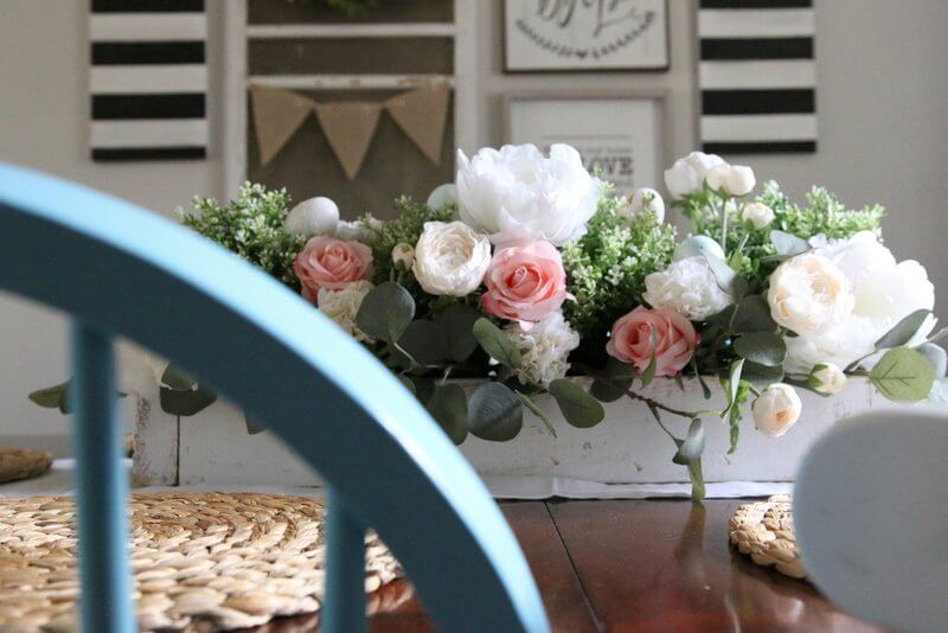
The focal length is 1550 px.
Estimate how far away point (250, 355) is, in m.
0.700
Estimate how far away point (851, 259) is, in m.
1.364
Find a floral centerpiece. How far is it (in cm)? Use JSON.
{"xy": [595, 294], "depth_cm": 141.7}
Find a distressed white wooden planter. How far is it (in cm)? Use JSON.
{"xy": [519, 456], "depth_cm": 141.4}
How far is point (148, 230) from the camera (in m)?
0.694
